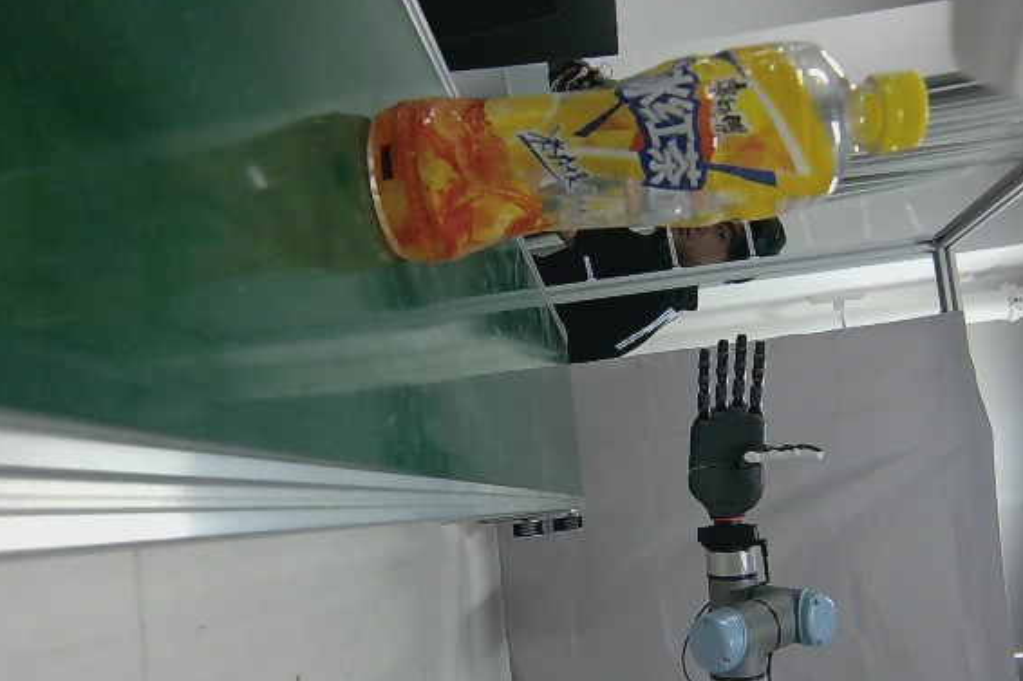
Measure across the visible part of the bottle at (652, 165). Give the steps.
True span ~ 5.8 cm
Endpoints: (638, 77), (662, 225)
Span in pixels = sqrt((662 - 638)**2 + (225 - 77)**2) = 150 px
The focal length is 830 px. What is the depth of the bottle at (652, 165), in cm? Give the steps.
Depth = focal length * true span / span in pixels = 830 * 5.8 / 150 = 32.1 cm
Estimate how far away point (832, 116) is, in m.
0.321
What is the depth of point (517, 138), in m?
0.329
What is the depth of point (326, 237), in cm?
27.9
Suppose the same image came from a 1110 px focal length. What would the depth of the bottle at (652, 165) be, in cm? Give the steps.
Depth = focal length * true span / span in pixels = 1110 * 5.8 / 150 = 42.9 cm
